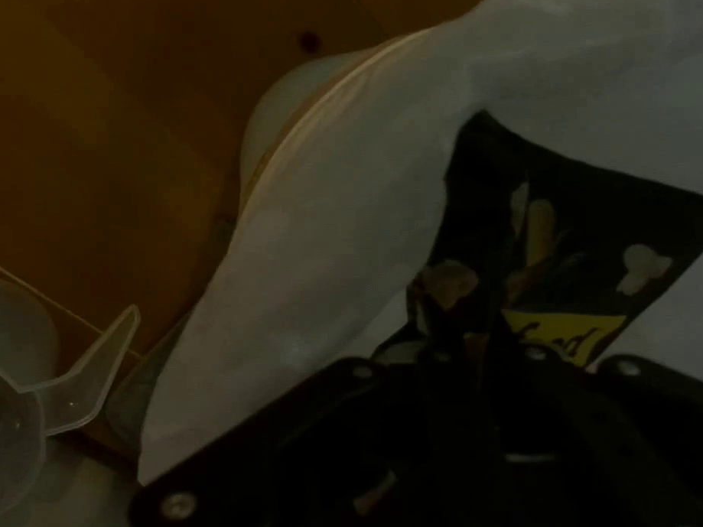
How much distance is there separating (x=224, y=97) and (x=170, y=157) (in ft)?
0.185

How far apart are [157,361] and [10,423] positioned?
120 millimetres

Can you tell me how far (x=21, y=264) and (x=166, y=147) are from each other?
130mm

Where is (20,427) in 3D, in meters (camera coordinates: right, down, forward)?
(-0.197, 0.097, 0.335)

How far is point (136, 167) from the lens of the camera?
0.391 m

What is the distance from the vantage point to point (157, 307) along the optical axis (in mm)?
429

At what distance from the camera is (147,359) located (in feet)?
1.445

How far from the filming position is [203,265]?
0.428m

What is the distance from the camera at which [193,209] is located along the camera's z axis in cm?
41.1

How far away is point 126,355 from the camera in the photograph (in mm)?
436

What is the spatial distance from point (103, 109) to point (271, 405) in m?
0.329

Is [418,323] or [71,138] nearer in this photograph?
[418,323]

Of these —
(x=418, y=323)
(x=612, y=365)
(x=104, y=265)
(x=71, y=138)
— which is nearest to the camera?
(x=612, y=365)

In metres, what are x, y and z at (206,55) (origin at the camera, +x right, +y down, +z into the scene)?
(-0.097, -0.140, 0.377)

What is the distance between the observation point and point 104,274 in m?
0.410

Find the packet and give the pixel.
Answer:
(583,245)

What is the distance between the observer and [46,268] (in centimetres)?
39.8

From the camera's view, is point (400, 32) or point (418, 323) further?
point (400, 32)
